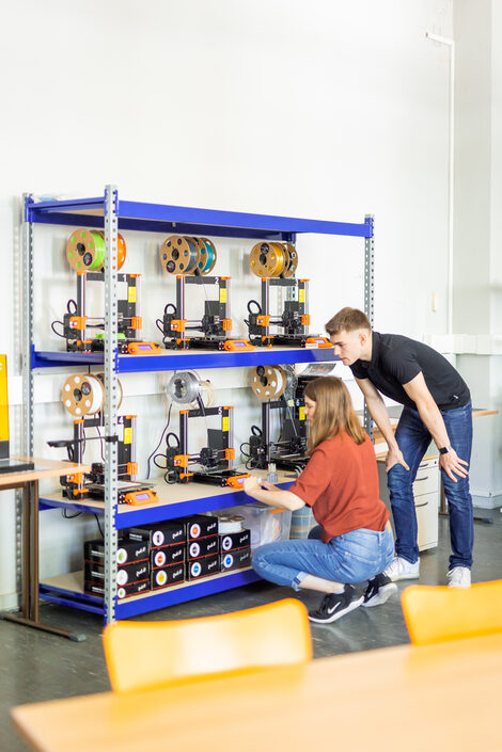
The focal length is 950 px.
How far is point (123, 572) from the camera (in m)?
4.31
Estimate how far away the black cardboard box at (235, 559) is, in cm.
487.9
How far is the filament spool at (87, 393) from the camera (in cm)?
425.4
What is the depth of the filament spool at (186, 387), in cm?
482.0
